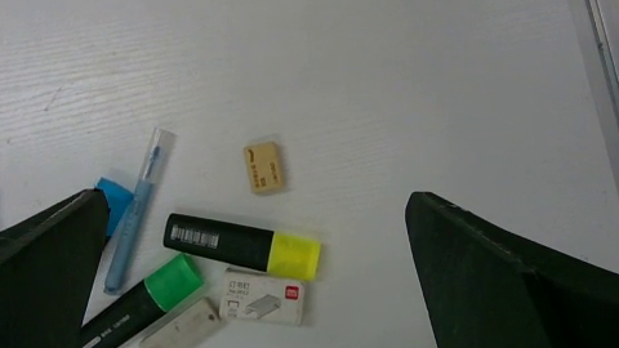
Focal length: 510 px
Input: How wide is the tan eraser at <262, 157>, so I know how far to open the claw? No need to be exact.
Output: 2 centimeters
Input: How far into the scene is the white eraser at <253, 297>, counting from the camera?
(A) 9 centimeters (B) 33 centimeters (C) 63 centimeters (D) 17 centimeters
Output: B
Input: How long is the white eraser at <253, 297> please?
(A) 3 centimeters (B) 5 centimeters (C) 1 centimeter
Output: B
Input: how wide the white eraser at <253, 297> is? No need to be exact.
Output: 3 centimeters
Input: How long does the tan eraser at <262, 157> measure from end to end?
(A) 2 centimeters (B) 7 centimeters (C) 3 centimeters
Output: C
Input: Please report the distance between the lens and the tan eraser at <262, 157>.
(A) 16 centimeters (B) 8 centimeters (C) 35 centimeters
Output: C
Input: Could you work out the distance between the thin blue pen at <161, 142> and the white eraser at <253, 297>?
(A) 6 centimeters (B) 12 centimeters
Output: B
